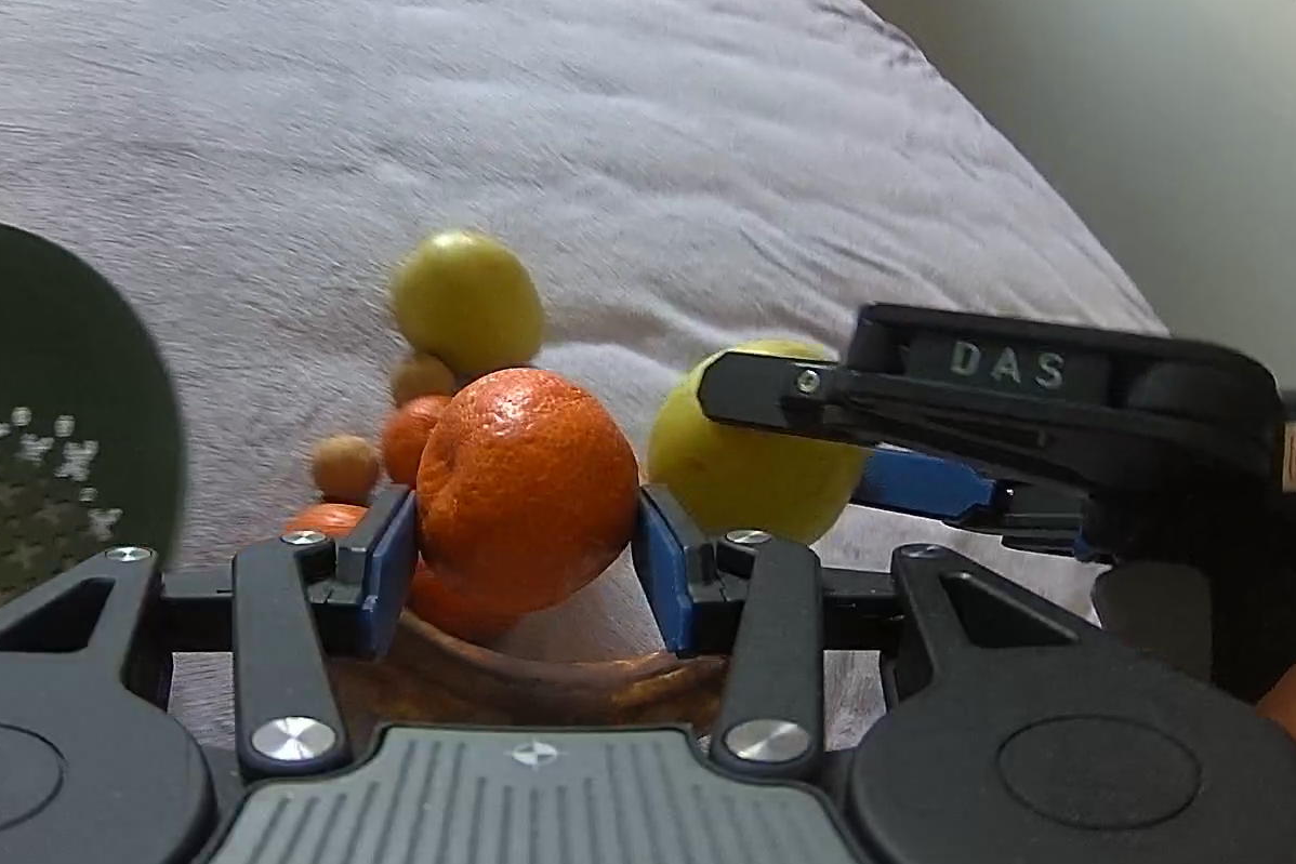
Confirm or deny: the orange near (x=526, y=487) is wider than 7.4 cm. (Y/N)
N
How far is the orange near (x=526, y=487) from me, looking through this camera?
5.2 in
